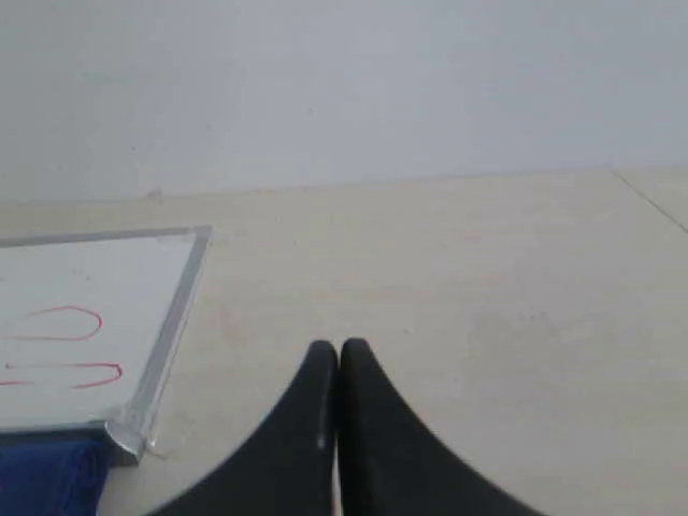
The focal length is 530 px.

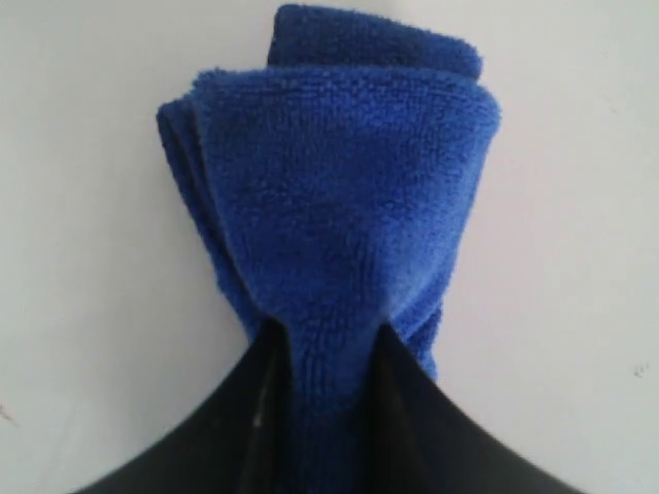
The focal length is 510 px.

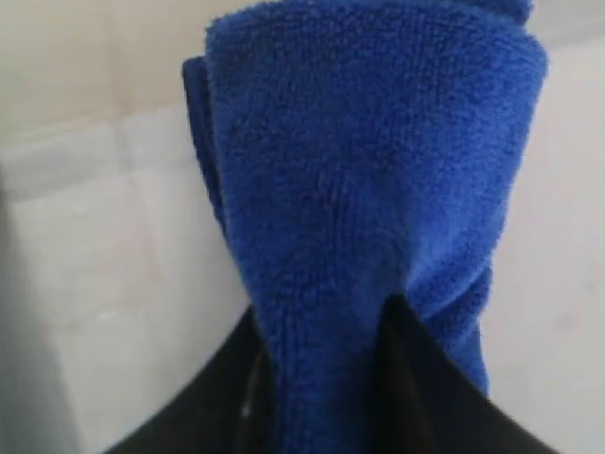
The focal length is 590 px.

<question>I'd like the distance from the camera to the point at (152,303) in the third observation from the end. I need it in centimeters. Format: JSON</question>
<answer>{"answer_cm": 48}</answer>
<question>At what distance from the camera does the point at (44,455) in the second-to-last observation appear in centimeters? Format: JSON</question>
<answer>{"answer_cm": 15}</answer>
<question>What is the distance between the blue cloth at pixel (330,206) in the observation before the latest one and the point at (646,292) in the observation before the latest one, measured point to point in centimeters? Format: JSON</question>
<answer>{"answer_cm": 14}</answer>
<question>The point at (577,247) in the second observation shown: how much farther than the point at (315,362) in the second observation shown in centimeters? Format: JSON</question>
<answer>{"answer_cm": 8}</answer>
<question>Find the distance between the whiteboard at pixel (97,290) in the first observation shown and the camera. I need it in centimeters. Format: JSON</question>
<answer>{"answer_cm": 51}</answer>
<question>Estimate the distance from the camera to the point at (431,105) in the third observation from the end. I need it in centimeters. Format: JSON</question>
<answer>{"answer_cm": 65}</answer>
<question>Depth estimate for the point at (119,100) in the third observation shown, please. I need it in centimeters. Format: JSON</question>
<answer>{"answer_cm": 16}</answer>
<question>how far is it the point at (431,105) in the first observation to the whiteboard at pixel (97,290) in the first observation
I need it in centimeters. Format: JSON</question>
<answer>{"answer_cm": 42}</answer>
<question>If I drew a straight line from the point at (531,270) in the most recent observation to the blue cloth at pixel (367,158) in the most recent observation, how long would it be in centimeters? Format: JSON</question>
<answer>{"answer_cm": 8}</answer>
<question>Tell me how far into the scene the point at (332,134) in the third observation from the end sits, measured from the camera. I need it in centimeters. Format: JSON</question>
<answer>{"answer_cm": 66}</answer>
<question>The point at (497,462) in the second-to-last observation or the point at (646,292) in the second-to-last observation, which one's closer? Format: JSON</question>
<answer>{"answer": "point at (497,462) in the second-to-last observation"}</answer>
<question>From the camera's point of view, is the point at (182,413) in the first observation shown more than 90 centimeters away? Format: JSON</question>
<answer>{"answer": false}</answer>
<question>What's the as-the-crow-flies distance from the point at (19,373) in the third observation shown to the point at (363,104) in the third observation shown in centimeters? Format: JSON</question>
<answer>{"answer_cm": 11}</answer>
